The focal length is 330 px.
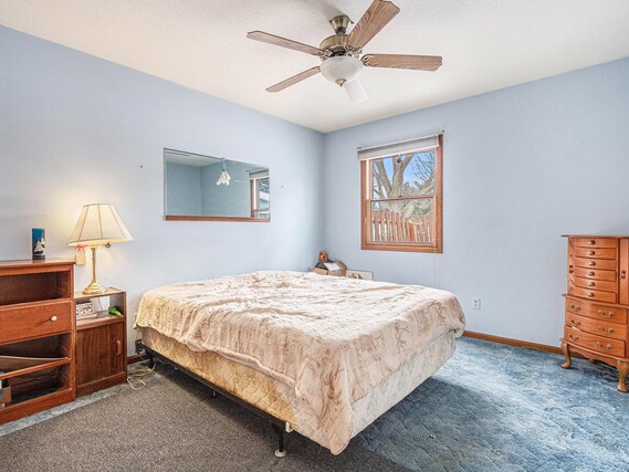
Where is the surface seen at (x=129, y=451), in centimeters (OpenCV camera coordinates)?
(-101, 118, 180)

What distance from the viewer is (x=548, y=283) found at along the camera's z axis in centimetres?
324

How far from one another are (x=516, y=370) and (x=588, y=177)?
6.20ft

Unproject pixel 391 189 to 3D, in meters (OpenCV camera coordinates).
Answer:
(1.05, -0.63, 4.47)

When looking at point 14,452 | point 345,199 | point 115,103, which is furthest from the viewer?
point 345,199

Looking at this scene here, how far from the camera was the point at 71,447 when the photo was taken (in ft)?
6.04

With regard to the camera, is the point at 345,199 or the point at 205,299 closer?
the point at 205,299

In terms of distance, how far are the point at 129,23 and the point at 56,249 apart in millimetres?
1807

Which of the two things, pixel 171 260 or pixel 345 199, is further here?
pixel 345 199

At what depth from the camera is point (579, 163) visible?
3.08 m

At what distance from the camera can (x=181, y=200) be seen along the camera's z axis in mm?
3396

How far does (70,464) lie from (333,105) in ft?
12.6

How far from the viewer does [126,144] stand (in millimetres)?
3011

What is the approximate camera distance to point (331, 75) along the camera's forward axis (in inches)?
89.5

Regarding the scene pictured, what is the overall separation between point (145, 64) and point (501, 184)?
146 inches

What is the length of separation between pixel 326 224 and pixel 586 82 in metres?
3.40

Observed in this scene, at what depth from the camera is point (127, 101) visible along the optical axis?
302 centimetres

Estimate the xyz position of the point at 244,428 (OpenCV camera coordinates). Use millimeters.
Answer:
(-424, 1173, 2012)

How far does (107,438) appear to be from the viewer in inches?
75.6

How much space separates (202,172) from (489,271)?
10.9ft

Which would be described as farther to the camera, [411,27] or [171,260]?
[171,260]

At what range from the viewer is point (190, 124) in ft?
11.4

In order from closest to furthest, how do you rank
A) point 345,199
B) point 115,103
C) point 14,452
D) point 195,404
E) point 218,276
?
1. point 14,452
2. point 195,404
3. point 115,103
4. point 218,276
5. point 345,199
